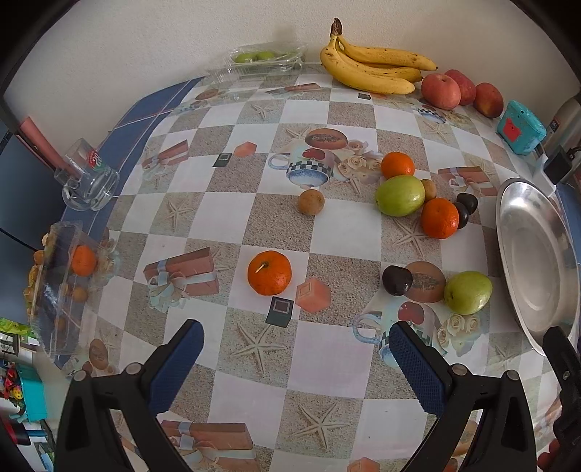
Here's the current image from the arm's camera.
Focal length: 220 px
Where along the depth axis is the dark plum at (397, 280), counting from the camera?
Its depth is about 0.16 metres.
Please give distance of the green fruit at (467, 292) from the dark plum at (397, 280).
It's about 0.07 metres.
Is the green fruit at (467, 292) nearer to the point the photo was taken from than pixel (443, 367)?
Nope
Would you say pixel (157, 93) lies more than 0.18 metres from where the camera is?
Yep
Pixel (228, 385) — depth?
0.17 metres from the camera.
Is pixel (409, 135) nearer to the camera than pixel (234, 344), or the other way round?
Pixel (234, 344) is closer to the camera.
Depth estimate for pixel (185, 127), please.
Estimated at 0.29 metres.
